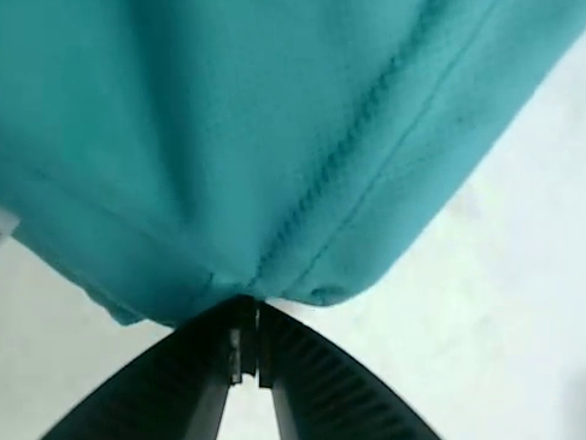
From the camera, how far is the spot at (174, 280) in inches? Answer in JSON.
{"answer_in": 4.8}
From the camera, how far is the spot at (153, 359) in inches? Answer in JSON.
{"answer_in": 4.1}
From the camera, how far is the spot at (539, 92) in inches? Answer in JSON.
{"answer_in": 4.0}
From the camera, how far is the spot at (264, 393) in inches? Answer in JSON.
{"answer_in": 5.1}
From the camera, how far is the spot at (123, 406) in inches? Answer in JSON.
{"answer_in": 3.6}
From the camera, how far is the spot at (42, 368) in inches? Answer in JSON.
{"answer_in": 5.0}
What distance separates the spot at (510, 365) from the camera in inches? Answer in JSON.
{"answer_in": 4.9}
